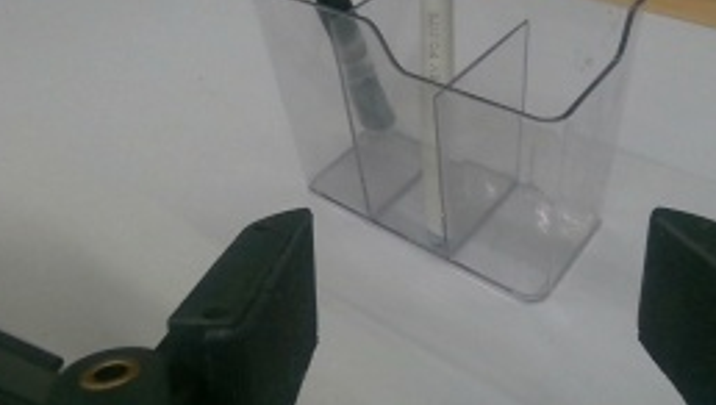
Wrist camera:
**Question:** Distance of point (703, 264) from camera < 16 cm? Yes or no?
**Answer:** yes

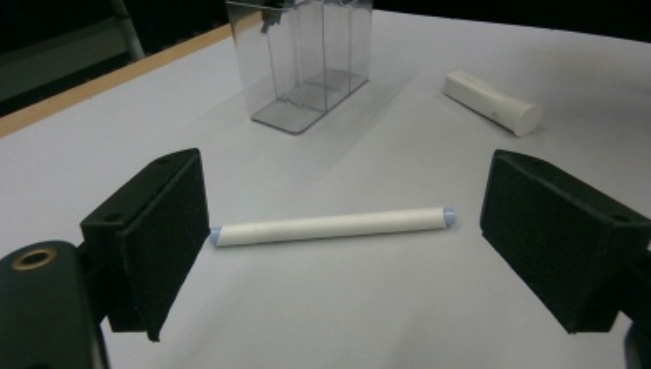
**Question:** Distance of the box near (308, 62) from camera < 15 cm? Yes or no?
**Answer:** no

